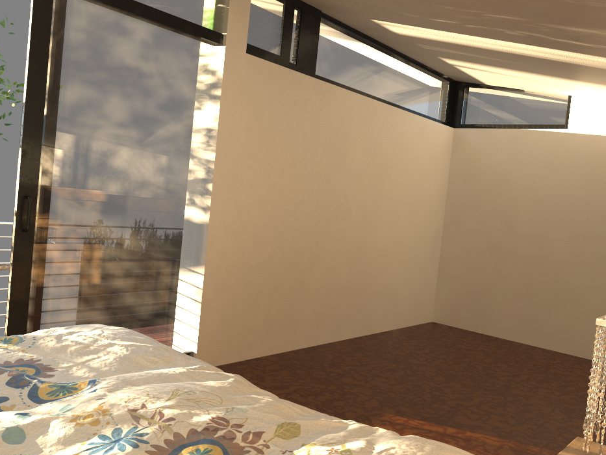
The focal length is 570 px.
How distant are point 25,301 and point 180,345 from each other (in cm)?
98

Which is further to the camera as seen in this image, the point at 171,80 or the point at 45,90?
the point at 171,80

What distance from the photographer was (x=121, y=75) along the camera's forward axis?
3.05 metres

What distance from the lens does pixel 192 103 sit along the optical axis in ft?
11.1

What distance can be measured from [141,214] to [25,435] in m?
2.10

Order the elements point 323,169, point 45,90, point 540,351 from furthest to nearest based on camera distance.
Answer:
point 540,351
point 323,169
point 45,90

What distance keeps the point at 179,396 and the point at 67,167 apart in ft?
6.18

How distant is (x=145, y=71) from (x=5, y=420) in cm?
225

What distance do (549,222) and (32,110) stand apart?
4.18 metres

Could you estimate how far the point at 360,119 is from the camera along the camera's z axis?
4531 mm

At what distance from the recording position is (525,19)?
3.11 m

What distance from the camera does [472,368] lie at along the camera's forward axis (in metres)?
4.16

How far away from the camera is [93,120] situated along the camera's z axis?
297cm

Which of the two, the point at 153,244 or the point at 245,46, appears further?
the point at 245,46

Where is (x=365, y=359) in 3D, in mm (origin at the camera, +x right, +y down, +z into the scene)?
(453, 961, 4151)

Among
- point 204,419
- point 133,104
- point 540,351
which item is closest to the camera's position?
point 204,419

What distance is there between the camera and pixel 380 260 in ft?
16.3

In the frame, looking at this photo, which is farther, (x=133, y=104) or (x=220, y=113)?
(x=220, y=113)

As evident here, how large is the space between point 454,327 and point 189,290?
3.07 metres

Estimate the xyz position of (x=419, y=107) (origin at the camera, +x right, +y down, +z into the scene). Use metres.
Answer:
(1.09, -1.13, 5.34)

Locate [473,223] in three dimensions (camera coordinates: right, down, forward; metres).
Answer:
(1.67, -0.03, 5.53)

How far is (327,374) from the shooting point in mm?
3720

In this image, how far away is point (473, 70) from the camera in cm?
498
